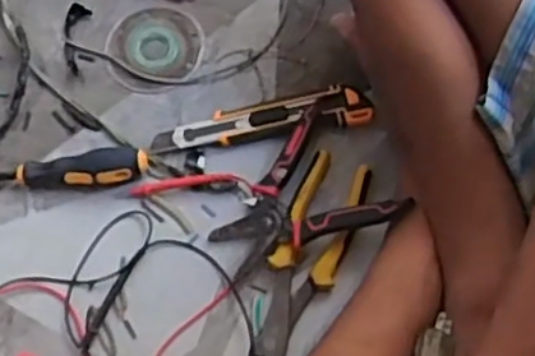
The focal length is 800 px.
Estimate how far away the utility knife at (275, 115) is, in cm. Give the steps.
Edges: (153, 139), (373, 104)
Actual size across the view ~ 20.3 cm
Apparent size = sqrt((373 - 153)**2 + (139 - 104)**2) = 223 px
Depth = focal length * actual size / apparent size = 800 * 20.3 / 223 = 72.8 cm
